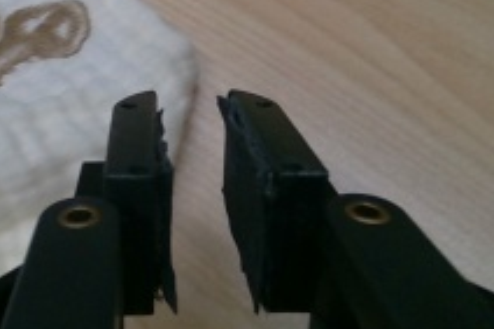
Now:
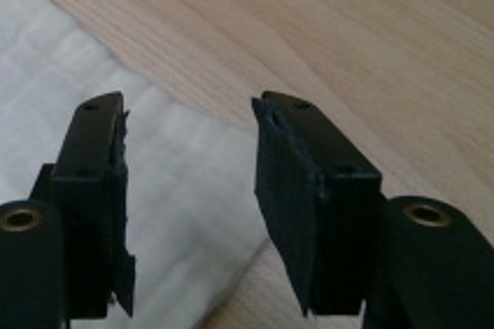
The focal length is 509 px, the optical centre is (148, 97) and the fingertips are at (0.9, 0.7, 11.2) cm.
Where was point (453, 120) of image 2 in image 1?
out of view
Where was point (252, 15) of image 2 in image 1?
[337, 1]
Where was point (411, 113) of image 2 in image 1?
out of view
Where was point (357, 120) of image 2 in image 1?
[465, 108]
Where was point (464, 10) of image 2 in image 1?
out of view
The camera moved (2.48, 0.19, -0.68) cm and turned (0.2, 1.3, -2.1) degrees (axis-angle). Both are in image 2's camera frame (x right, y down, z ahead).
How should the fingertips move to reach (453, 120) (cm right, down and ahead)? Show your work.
In image 1: out of view, so can't triangulate
Estimated depth ≈ 15.1 cm
Right of the camera = (x − centre x) × depth ÷ focal length = (453 − 148) × 15.1 ÷ 509 = 9.0 cm
Down from the camera = (y − centre y) × depth ÷ focal length = (120 − 97) × 15.1 ÷ 509 = 0.7 cm
Offset = (right, down, depth) − fingertips = (9.0, 0.7, 15.1) − (0.9, 0.7, 11.2) = (8.1, 0.0, 3.9) cm
Between the fingers? no
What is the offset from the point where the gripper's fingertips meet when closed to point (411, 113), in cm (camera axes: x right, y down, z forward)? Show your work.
In image 1: out of view, so can't triangulate
Estimated depth ≈ 15.2 cm
Right of the camera = (x − centre x) × depth ÷ focal length = (411 − 148) × 15.2 ÷ 509 = 7.9 cm
Down from the camera = (y − centre y) × depth ÷ focal length = (113 − 97) × 15.2 ÷ 509 = 0.5 cm
Offset = (right, down, depth) − fingertips = (7.9, 0.5, 15.2) − (0.9, 0.7, 11.2) = (7.0, -0.2, 4.0) cm
Between the fingers? no
